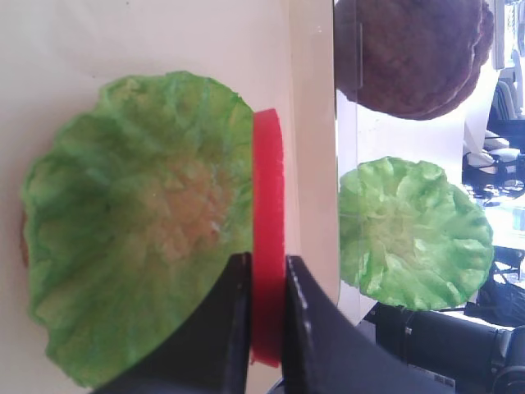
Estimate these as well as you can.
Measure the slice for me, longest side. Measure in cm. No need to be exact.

7 cm.

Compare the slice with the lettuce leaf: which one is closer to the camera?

The slice.

